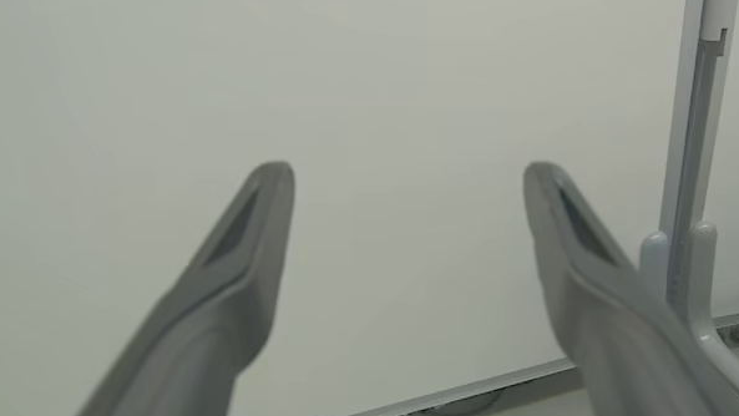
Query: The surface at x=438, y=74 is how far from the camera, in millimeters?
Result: Somewhere near 610 mm.
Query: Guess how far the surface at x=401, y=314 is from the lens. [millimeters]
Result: Roughly 717 mm.
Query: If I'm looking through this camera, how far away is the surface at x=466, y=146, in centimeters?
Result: 65.1 cm or so.
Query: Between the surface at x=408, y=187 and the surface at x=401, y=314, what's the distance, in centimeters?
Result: Looks like 15.8 cm.
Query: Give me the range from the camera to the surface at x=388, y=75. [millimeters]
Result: 598 mm.
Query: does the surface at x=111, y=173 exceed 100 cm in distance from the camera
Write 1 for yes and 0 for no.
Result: 0
